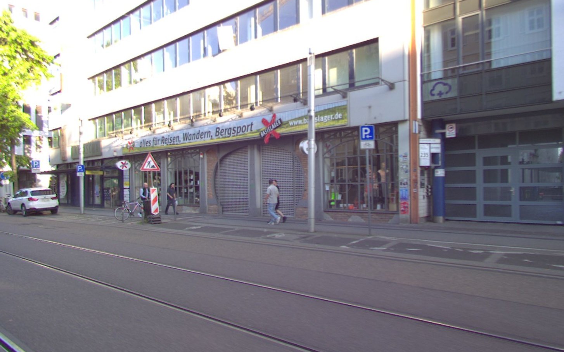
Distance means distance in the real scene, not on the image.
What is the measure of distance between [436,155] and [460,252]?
5.70 metres

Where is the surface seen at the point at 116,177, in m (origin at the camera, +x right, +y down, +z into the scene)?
(-11.68, 0.11, 26.81)

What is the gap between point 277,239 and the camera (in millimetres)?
11364

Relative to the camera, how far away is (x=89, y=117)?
28658 millimetres

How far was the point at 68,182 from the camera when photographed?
3225cm

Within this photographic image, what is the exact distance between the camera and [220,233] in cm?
1327

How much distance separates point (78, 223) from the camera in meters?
18.4

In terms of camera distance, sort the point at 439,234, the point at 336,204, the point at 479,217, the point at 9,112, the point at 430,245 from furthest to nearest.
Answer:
the point at 9,112 → the point at 336,204 → the point at 479,217 → the point at 439,234 → the point at 430,245

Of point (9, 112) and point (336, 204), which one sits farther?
point (9, 112)

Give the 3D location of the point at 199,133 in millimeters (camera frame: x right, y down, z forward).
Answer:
(-4408, -2167, 20382)

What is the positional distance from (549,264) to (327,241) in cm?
497

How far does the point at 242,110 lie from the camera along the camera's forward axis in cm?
1864

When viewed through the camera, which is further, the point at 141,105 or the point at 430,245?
the point at 141,105

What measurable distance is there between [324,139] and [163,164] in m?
11.6

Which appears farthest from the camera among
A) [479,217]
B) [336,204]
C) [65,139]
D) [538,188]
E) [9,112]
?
[65,139]

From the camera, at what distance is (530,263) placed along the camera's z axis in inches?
296

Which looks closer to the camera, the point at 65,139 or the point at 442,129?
the point at 442,129

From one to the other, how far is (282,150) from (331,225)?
188 inches

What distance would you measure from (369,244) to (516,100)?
642 centimetres

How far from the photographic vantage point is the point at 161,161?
2365 centimetres

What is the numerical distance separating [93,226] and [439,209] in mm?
14327

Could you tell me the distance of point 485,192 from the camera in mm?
13487

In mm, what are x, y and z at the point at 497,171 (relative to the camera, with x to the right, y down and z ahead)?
(7219, -137, 13284)
